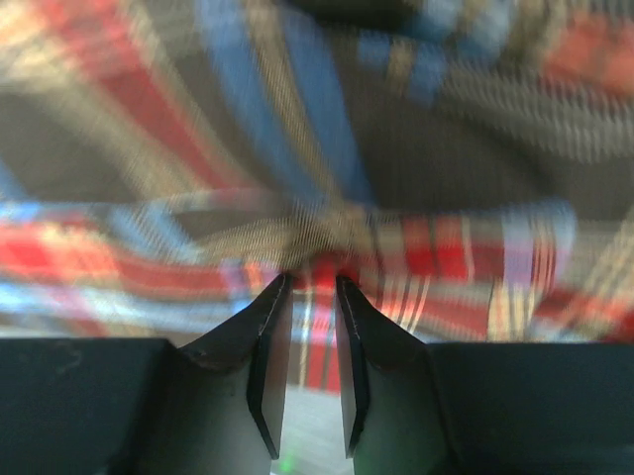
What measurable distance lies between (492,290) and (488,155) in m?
0.052

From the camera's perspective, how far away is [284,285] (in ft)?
0.423

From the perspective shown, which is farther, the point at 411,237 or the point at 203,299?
the point at 203,299

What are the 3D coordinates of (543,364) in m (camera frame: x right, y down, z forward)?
(0.020, 0.011, 0.033)

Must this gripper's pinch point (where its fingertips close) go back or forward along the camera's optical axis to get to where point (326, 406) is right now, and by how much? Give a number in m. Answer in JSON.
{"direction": "forward", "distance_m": 0.041}

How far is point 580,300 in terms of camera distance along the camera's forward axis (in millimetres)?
133

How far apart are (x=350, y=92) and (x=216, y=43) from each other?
1.54 inches

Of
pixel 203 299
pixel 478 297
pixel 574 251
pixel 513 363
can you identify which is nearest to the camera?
pixel 513 363

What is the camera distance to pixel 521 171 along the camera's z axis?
112 millimetres

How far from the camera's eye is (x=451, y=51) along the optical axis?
0.321 ft

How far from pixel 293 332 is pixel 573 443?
0.467ft

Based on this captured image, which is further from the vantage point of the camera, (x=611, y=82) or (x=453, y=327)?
(x=453, y=327)

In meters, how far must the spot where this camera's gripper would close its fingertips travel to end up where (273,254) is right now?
0.018

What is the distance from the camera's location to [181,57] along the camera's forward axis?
110 millimetres

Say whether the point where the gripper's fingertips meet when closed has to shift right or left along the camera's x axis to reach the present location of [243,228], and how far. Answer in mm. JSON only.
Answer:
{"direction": "left", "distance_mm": 24}

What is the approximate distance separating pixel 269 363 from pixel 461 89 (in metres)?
0.085

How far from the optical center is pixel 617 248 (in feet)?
0.384

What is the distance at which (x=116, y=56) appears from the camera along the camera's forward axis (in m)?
0.112

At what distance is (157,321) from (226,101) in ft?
0.357

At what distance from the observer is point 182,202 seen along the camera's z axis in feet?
0.452

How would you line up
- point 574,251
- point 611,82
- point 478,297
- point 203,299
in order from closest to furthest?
point 611,82 < point 574,251 < point 478,297 < point 203,299

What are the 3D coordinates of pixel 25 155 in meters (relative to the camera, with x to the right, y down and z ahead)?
(-0.102, -0.028, 0.134)

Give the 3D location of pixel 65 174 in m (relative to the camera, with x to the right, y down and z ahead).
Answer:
(-0.090, -0.022, 0.137)

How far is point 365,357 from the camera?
7.1 centimetres

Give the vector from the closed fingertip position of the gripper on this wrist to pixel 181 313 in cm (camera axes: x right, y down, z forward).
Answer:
(-5.7, 1.5, 2.0)

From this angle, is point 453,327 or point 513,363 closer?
point 513,363

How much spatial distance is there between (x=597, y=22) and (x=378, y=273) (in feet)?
0.303
